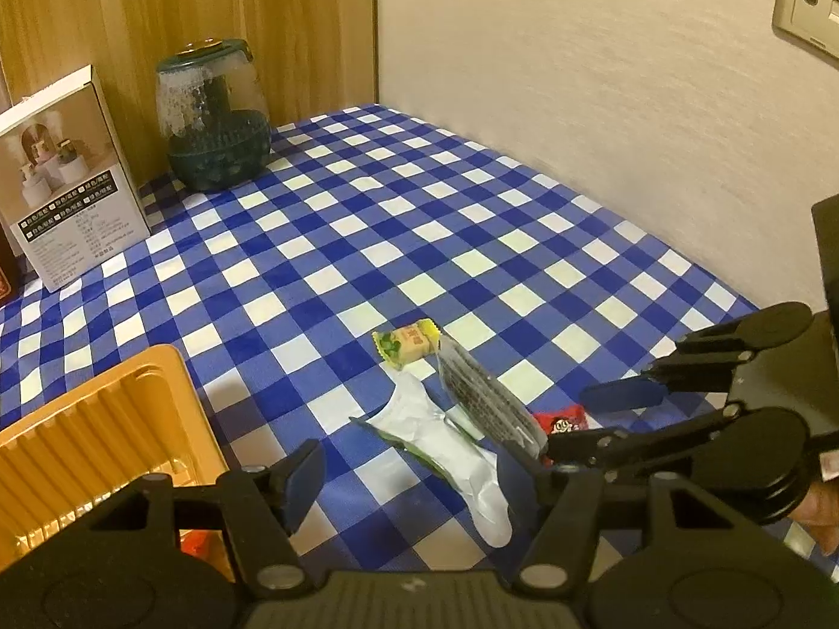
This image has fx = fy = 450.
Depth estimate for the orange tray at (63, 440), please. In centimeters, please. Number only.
19.7
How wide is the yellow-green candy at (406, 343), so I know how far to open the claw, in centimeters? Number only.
2.6
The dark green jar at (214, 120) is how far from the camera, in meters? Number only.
0.395
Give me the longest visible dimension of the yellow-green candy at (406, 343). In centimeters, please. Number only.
4.4
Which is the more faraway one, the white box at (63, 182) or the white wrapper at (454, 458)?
white box
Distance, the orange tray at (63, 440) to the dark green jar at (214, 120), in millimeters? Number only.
348
